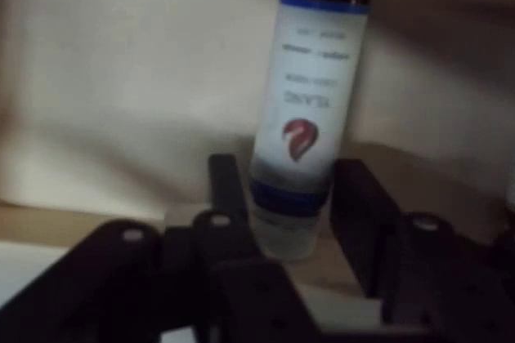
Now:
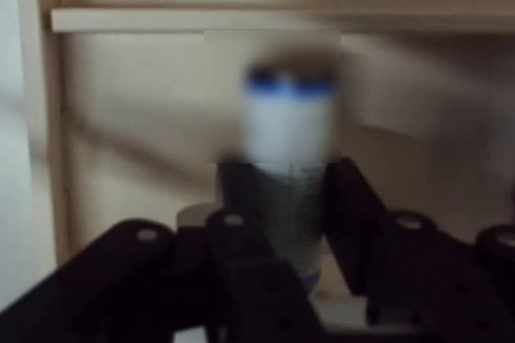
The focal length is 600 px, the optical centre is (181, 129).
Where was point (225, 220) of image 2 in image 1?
on the gripper
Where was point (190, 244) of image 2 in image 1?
on the gripper
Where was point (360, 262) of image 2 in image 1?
on the gripper
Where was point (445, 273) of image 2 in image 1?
on the gripper
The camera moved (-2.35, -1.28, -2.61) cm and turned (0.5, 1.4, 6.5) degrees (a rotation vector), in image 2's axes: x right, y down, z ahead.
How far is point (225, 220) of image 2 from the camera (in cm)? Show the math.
Same point in image 1: it moves with the camera, so can't triangulate
Estimated depth: about 12.7 cm
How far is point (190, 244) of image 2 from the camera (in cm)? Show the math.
Same point in image 1: it moves with the camera, so can't triangulate
Estimated depth: about 12.7 cm
